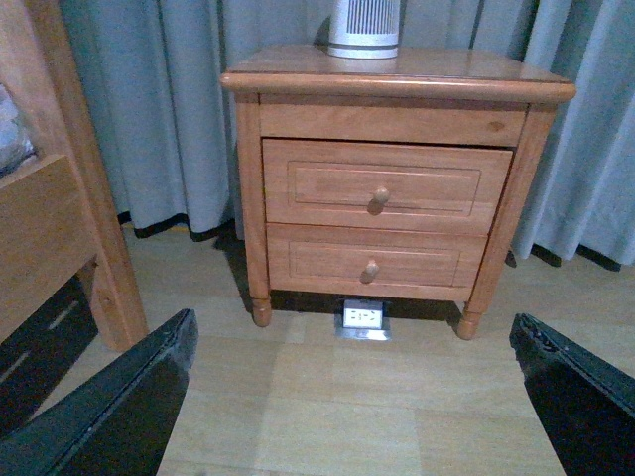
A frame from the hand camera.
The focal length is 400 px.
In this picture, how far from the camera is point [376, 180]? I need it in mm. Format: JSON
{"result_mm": 600}

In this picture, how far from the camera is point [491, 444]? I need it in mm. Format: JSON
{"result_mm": 605}

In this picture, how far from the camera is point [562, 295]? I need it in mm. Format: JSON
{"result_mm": 908}

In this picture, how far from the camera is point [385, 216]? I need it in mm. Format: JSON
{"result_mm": 629}

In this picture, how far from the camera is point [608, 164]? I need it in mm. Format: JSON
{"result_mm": 805}

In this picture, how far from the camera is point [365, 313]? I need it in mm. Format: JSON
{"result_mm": 821}

